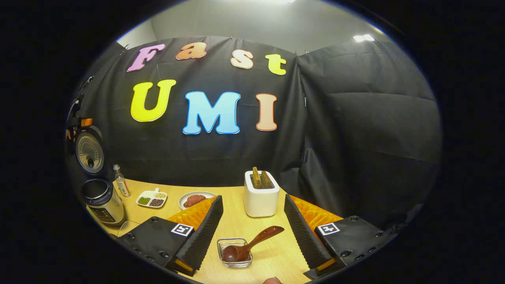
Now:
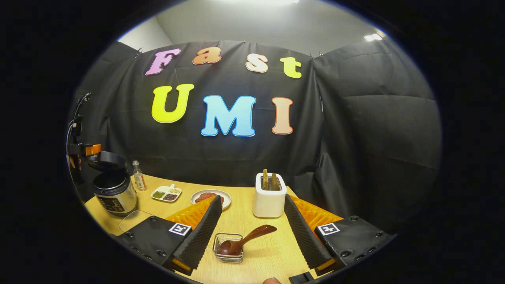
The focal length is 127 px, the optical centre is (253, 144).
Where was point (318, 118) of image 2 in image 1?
[302, 114]
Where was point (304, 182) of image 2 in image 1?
[290, 178]
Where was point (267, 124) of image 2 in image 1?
[251, 120]
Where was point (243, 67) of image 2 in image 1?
[228, 63]
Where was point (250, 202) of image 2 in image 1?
[241, 202]
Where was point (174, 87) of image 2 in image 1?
[155, 84]
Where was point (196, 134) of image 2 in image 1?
[178, 132]
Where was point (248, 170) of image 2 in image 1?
[233, 168]
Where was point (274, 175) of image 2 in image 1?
[264, 173]
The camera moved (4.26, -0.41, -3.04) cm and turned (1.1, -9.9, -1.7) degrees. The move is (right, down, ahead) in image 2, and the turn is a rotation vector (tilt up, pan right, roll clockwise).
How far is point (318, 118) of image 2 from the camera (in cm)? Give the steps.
Match in image 1: (302, 114)
Lens distortion: too large to triangulate
Depth by eye ~ 90.5 cm
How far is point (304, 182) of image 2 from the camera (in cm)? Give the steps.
Match in image 1: (290, 178)
Lens distortion: too large to triangulate
Depth by eye ~ 92.7 cm
